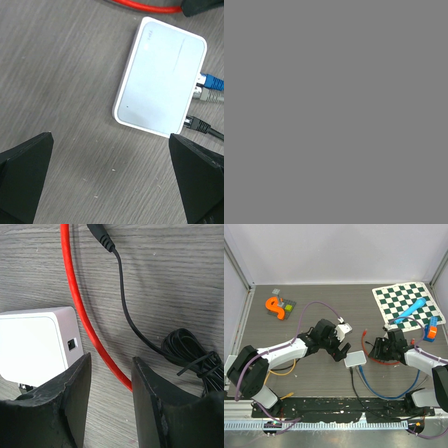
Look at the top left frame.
Determine whether the white rectangular plastic switch box @ column 161, row 88 is wider than 16 cm. Answer yes or no. Answer: No
Find the distance between the white rectangular plastic switch box @ column 161, row 88 and the camera. Measure in centimetres. Tell me briefly. Answer: About 19.2 cm.
What is the true length of the white rectangular plastic switch box @ column 161, row 88, not its size in pixels, in centimetres? Tell me briefly. Answer: around 10.3 cm
Distance of the white rectangular plastic switch box @ column 161, row 88 relative to the dark grey wood-grain tabletop @ column 9, row 70, in centimetres? Tell me briefly. Answer: roughly 14.9 cm
